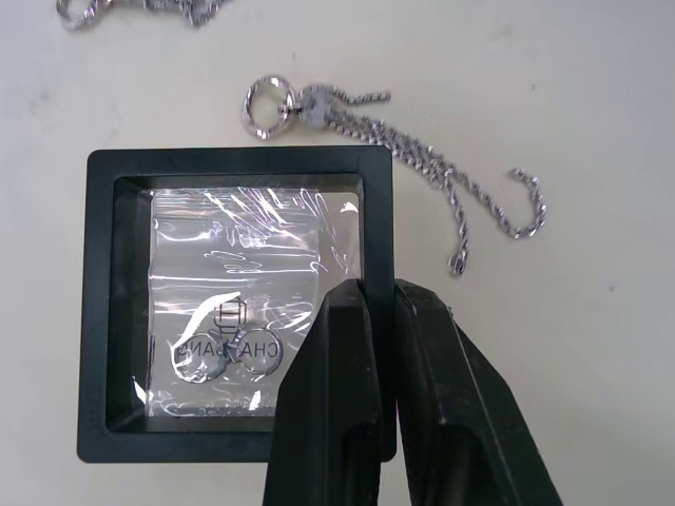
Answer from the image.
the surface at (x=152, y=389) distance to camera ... 9.6cm
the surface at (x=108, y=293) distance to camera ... 8.9cm
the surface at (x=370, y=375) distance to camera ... 6.2cm
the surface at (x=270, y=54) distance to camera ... 14.9cm
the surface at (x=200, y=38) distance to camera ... 15.4cm
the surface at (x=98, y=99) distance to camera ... 15.5cm
